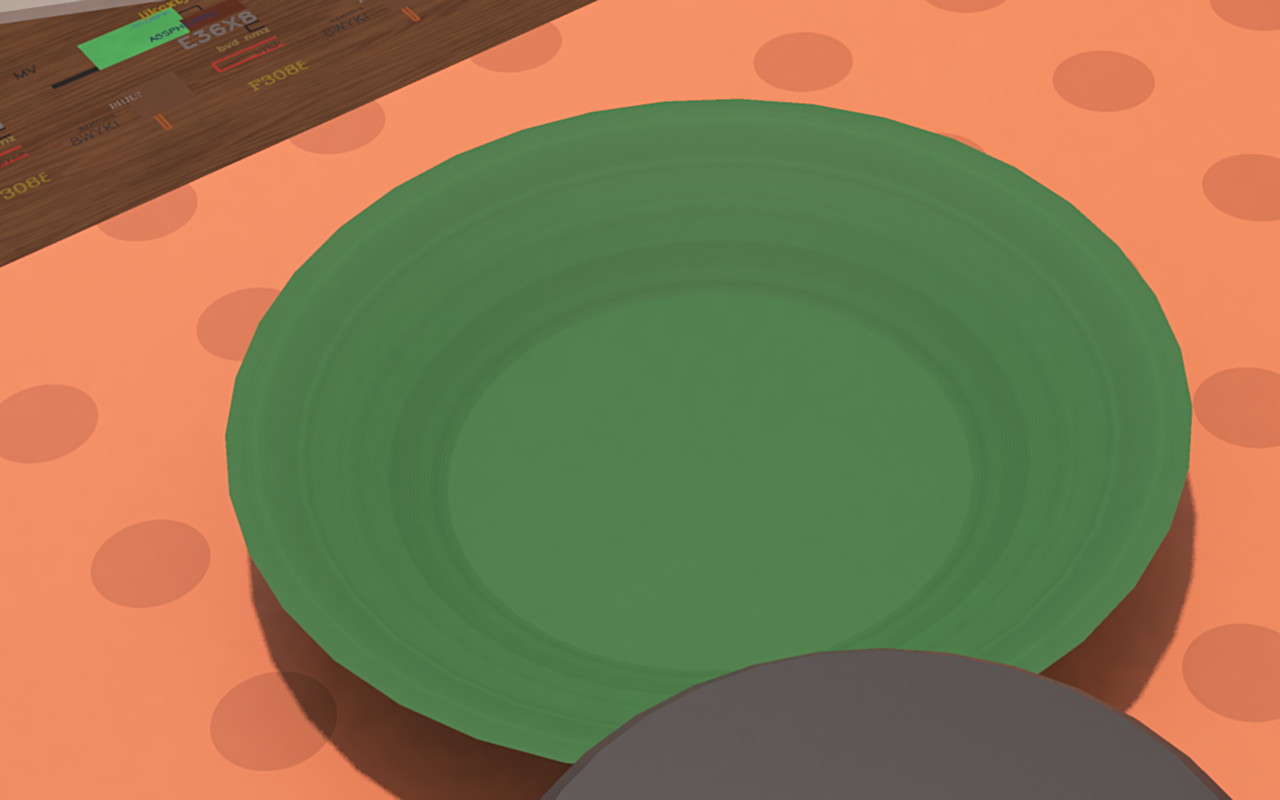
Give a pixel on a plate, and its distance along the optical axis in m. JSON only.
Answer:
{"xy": [701, 416], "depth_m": 0.436}

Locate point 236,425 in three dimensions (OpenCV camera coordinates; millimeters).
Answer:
(-64, 4, 415)

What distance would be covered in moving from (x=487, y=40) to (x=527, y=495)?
5.528 feet

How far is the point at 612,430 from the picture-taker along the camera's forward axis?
434 mm

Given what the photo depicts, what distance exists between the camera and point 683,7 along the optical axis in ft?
1.73

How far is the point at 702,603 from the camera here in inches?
15.98

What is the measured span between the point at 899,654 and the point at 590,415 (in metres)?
0.22

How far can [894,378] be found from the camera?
1.442 feet

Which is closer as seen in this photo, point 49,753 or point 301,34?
point 49,753

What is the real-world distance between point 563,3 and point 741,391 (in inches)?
67.03

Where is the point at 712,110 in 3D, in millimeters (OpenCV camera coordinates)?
(13, -51, 467)

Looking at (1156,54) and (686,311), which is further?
(1156,54)

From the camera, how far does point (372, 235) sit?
17.66 inches

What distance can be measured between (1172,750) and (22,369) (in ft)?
0.96

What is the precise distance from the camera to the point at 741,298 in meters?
0.46

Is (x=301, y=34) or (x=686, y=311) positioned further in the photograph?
(x=301, y=34)

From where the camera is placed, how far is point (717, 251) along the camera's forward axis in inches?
18.09

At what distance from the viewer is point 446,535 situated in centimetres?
41.8
